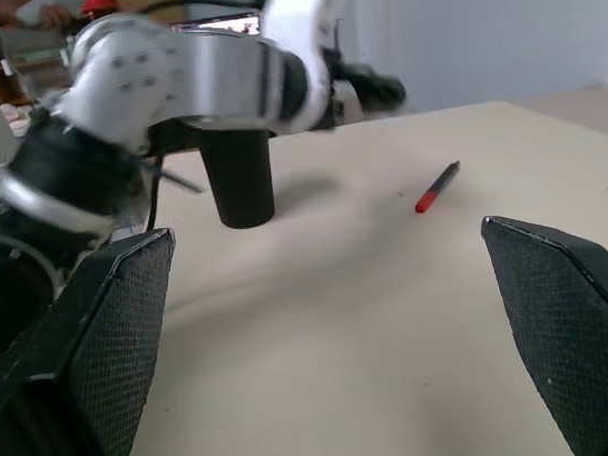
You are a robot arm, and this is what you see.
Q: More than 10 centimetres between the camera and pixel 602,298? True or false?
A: false
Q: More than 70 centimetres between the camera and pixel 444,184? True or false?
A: false
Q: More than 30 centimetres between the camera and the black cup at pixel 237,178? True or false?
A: true
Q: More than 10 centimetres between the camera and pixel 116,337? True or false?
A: false
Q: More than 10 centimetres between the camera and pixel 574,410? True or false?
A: false
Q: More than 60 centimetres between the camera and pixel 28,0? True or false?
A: true
